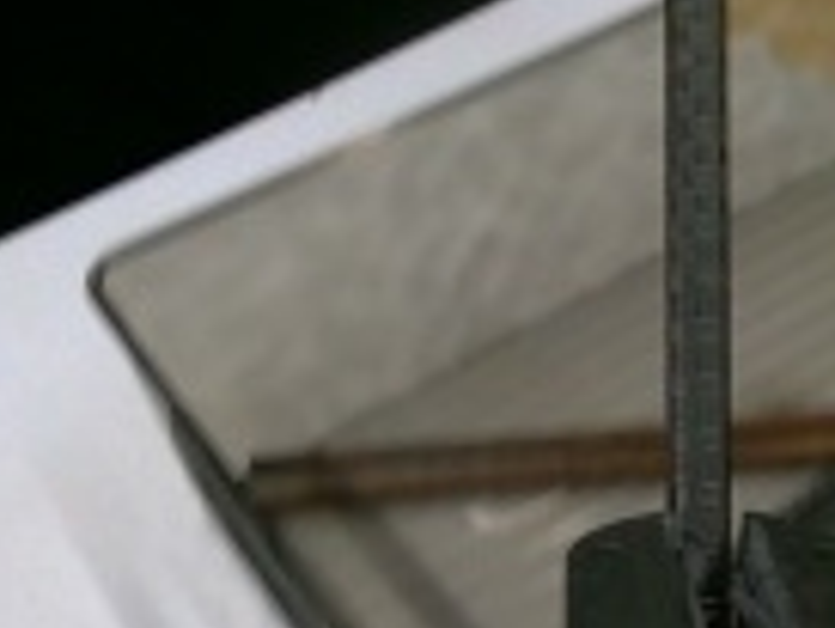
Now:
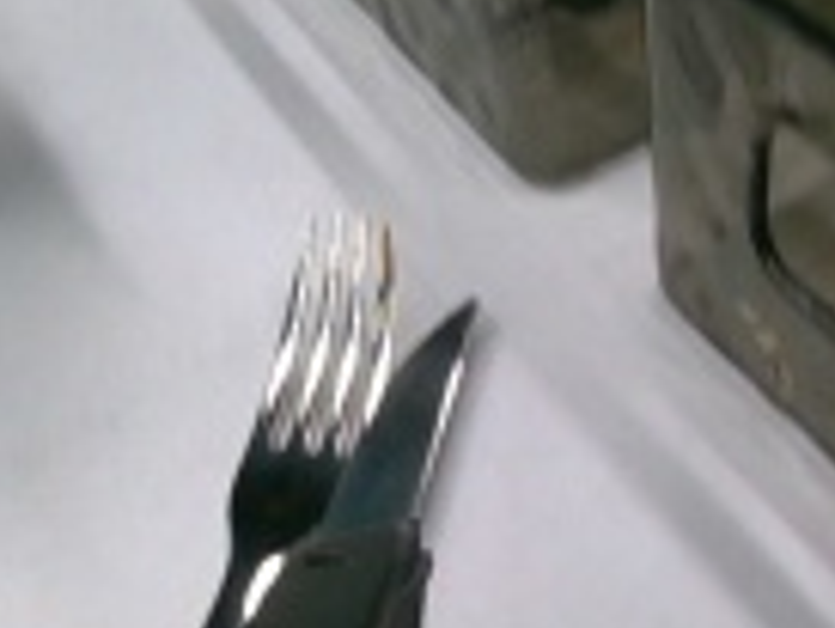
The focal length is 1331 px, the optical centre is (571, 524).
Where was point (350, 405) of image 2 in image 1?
out of view
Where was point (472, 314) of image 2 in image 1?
out of view
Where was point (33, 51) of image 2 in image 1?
out of view
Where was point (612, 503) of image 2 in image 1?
out of view
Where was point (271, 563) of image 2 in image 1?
out of view
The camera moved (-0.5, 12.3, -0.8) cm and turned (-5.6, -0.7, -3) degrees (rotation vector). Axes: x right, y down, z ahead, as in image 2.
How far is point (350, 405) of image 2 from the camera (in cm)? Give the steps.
Same point in image 1: out of view, so can't triangulate
Estimated depth: about 23.8 cm
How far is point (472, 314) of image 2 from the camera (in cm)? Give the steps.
Same point in image 1: out of view, so can't triangulate
Estimated depth: about 24.3 cm
